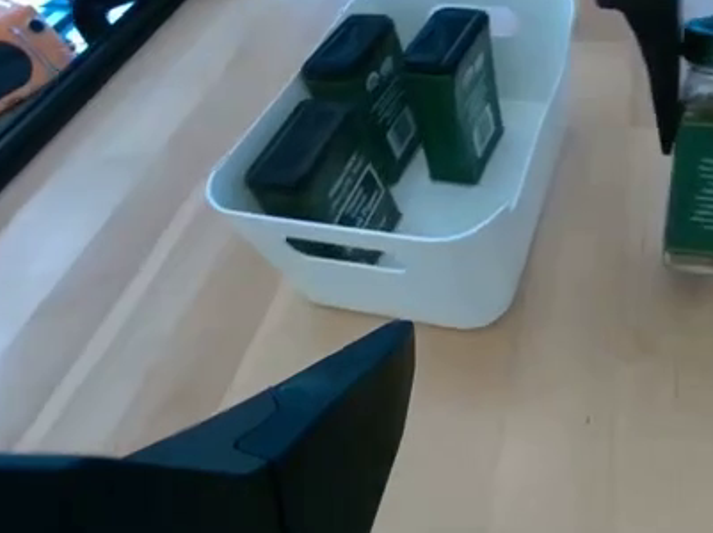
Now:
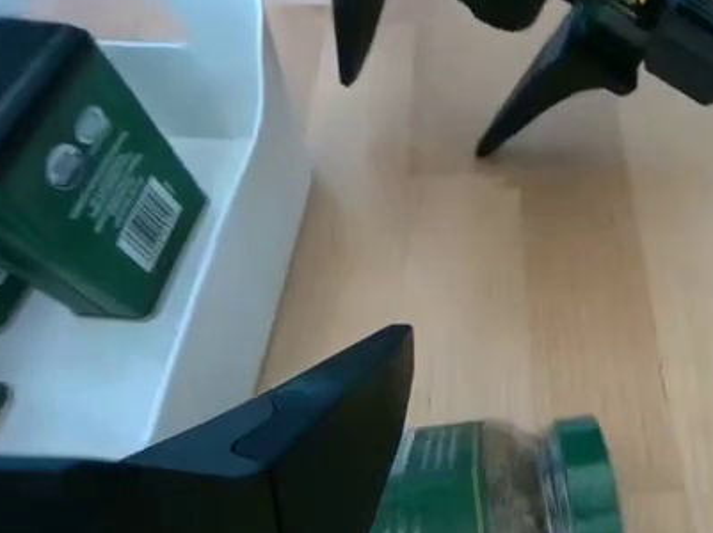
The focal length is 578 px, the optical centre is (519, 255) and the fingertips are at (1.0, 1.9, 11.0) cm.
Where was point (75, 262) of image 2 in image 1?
[449, 139]
